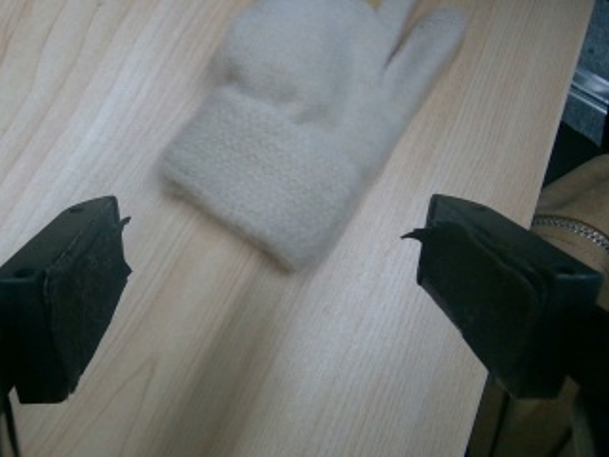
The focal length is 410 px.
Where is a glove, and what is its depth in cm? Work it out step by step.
Position in the image: (290, 179)
Endpoints: (220, 46), (390, 152)
Size in pixels = sqrt((390 - 220)**2 + (152 - 46)**2) = 200 px
Real size ~ 8.9 cm
Depth = focal length * real size / size in pixels = 410 * 8.9 / 200 = 18.2 cm
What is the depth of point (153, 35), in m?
0.199
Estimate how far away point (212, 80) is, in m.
0.195
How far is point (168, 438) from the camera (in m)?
0.148
